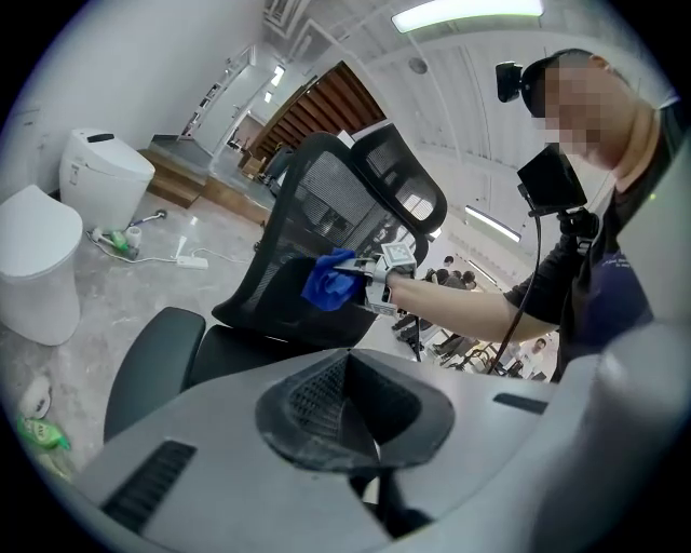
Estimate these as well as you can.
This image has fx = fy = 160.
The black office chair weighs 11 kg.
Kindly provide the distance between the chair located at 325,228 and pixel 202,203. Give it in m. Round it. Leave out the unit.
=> 2.1
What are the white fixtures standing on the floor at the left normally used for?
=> They are toilets, normally used for going to the bathroom and flushing away waste.
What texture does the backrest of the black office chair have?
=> The backrest has a see-through mesh texture.
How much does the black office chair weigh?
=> The black office chair weighs 11 kg.
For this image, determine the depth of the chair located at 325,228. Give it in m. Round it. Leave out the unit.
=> 0.4
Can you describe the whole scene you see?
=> A person wearing a cap and dark top is holding a blue cloth against the back of a black office chair, with a gripper-like device on their hand. White toilets and some cleaning items stand on the grey floor to the left, with wooden steps behind them. Other people are visible in the background under long ceiling lights.
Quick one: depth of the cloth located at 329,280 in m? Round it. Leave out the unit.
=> 0.3
